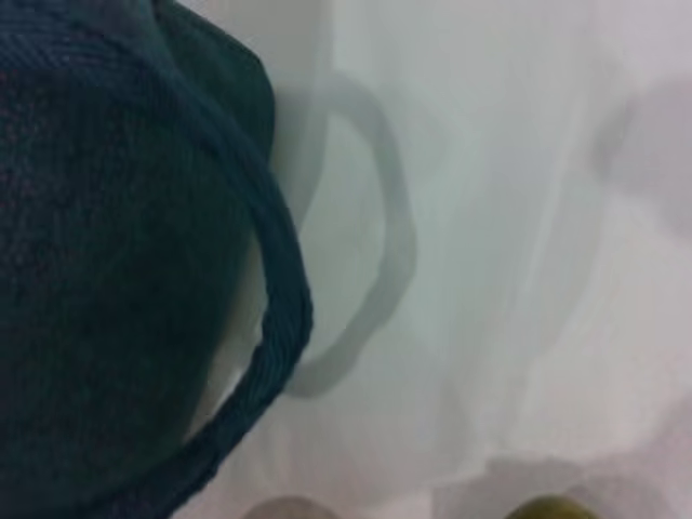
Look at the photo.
range to pixel (411, 450) - 0.235 meters
estimated 3D distance, pixel (623, 276) to pixel (619, 400) - 0.040 meters
camera range to pixel (563, 274) - 0.225 meters
